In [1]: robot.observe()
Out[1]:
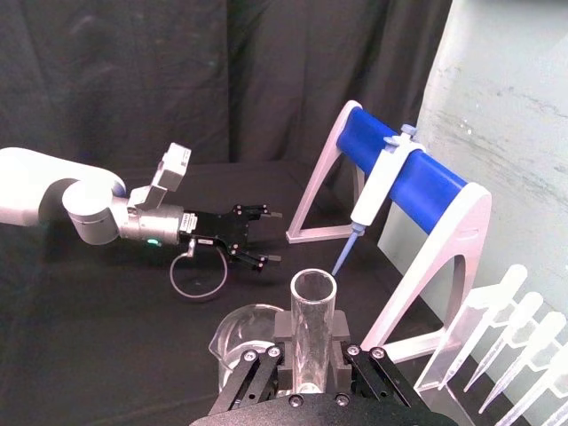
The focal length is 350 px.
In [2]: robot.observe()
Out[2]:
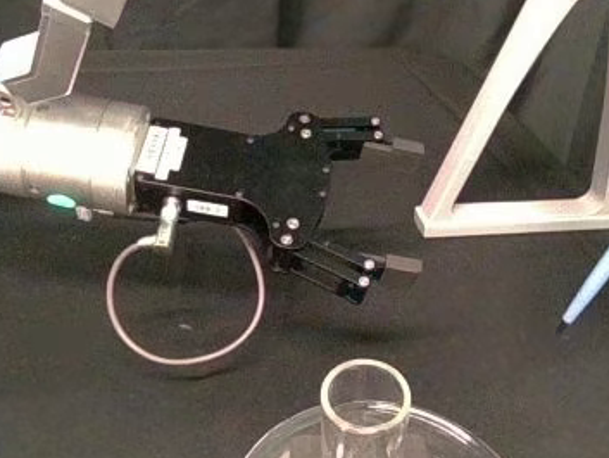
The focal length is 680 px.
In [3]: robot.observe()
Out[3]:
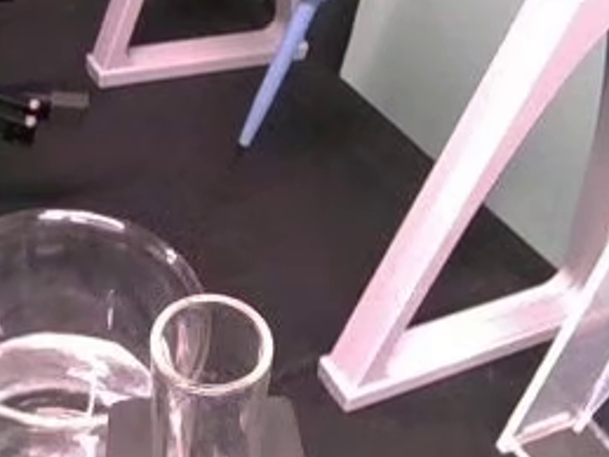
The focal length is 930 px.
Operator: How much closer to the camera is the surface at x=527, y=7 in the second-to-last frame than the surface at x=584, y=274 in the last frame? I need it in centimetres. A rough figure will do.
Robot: 8
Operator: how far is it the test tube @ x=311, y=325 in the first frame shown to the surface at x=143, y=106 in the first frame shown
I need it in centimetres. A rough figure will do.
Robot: 78
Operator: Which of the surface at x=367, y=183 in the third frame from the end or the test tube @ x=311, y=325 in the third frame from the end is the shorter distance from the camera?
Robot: test tube @ x=311, y=325 in the third frame from the end
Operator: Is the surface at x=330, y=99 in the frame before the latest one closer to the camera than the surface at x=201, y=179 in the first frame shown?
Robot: yes
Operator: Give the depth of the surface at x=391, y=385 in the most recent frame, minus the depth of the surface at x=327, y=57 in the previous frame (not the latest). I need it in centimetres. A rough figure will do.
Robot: -31
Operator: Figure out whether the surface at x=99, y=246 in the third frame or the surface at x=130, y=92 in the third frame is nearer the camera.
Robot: surface at x=99, y=246 in the third frame
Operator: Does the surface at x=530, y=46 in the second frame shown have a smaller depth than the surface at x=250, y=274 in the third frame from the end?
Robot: yes
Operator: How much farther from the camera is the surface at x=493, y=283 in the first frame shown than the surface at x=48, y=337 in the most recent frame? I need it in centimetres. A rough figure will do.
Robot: 43
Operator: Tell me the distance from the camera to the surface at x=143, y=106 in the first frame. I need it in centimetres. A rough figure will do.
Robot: 78
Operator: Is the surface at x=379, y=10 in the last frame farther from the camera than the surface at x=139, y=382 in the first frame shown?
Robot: yes
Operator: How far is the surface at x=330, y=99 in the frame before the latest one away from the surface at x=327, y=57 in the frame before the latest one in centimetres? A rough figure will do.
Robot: 10
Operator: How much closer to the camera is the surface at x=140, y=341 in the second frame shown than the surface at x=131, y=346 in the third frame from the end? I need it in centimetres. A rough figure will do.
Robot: 6
